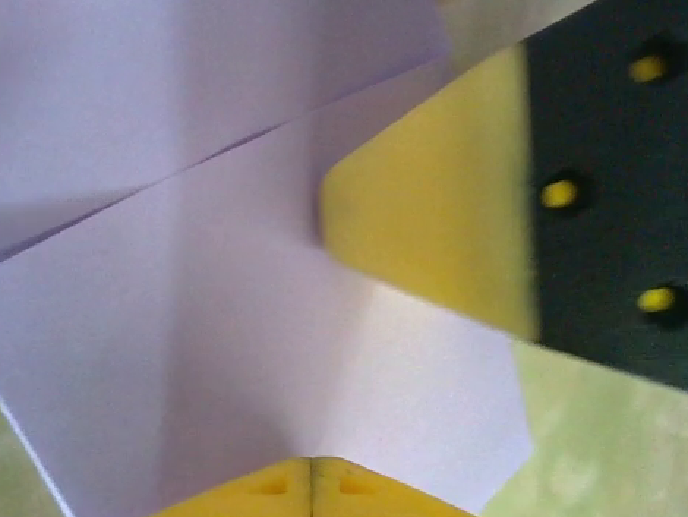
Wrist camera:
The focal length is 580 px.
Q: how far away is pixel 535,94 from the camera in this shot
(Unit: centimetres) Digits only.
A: 6.9
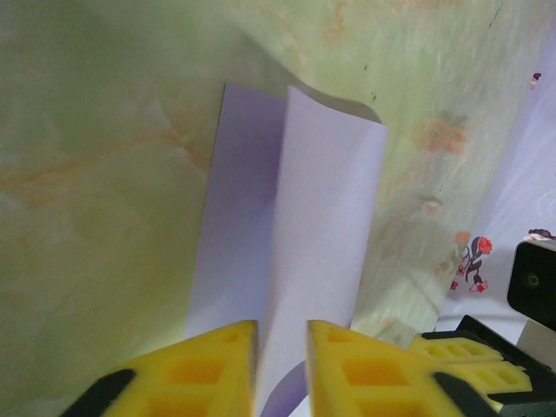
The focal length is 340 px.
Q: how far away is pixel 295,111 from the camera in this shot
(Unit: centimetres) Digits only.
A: 10.3
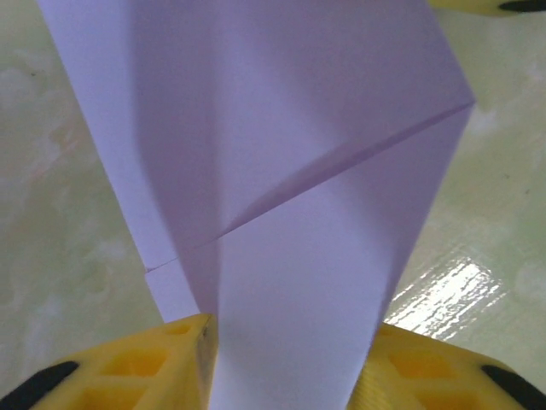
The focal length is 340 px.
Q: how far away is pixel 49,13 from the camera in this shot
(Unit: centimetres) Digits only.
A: 11.6
